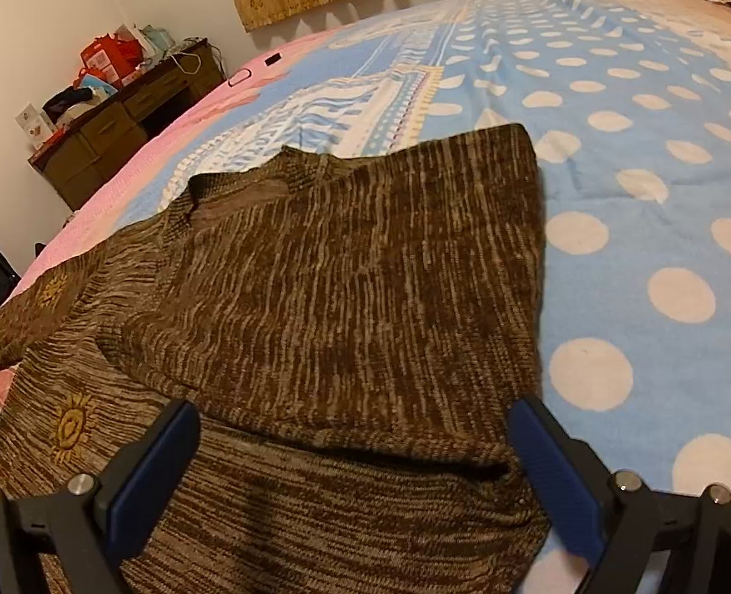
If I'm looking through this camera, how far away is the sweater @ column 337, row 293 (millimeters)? 167 millimeters or so.
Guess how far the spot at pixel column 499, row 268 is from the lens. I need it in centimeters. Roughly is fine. 14 centimeters, roughly.
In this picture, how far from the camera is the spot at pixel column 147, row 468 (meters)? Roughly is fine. Estimated at 0.07 meters.
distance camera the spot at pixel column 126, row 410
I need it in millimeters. Close to 167 millimeters.
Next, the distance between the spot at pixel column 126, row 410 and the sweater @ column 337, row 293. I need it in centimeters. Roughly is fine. Close to 13 centimeters.
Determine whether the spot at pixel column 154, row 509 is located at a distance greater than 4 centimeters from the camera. yep
